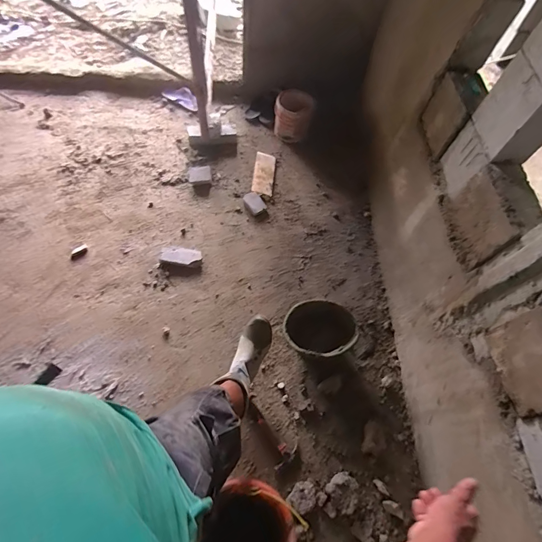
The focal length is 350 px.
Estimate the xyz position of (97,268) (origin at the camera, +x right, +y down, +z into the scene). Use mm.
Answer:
(-716, -9, 1463)

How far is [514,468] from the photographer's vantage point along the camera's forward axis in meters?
0.804

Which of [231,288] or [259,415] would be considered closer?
[259,415]

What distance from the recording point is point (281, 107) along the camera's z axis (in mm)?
1719

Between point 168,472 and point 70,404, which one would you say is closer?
point 70,404

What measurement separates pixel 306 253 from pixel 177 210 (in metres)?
0.614

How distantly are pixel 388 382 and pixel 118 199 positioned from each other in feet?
4.556

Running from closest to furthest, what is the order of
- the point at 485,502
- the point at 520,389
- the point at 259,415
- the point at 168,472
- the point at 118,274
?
1. the point at 168,472
2. the point at 520,389
3. the point at 485,502
4. the point at 259,415
5. the point at 118,274

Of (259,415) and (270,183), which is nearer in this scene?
(259,415)

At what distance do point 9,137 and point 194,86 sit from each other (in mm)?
978

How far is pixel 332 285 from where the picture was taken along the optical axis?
4.932ft

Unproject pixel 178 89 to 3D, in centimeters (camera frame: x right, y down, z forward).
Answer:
(-49.8, -98.2, 191.7)

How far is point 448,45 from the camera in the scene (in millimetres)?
1110

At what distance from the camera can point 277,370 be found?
1331 mm

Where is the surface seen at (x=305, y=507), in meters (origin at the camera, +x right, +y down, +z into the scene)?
(0.106, 0.735, 1.101)

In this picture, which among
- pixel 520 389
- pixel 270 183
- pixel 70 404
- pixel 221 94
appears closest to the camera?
pixel 70 404

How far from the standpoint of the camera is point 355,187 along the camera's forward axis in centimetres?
174.1

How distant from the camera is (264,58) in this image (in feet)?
5.833

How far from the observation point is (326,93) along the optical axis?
190.8 centimetres

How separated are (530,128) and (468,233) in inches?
11.58

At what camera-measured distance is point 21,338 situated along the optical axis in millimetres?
1317

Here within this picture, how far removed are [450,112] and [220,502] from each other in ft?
4.367

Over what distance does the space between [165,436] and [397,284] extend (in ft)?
3.657
